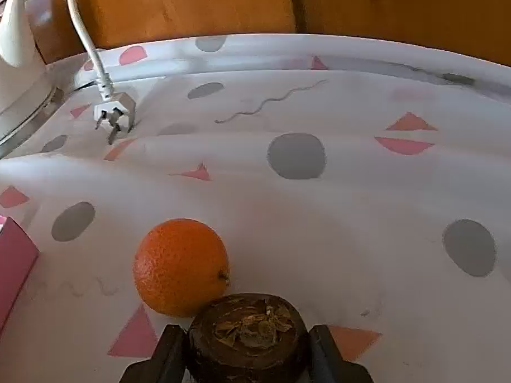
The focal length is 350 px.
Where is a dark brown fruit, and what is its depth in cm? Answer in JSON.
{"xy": [248, 341], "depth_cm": 10.7}
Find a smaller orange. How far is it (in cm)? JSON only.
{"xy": [180, 269], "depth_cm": 12.1}
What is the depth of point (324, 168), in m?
0.17
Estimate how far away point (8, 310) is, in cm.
15.1
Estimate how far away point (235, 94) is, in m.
0.25
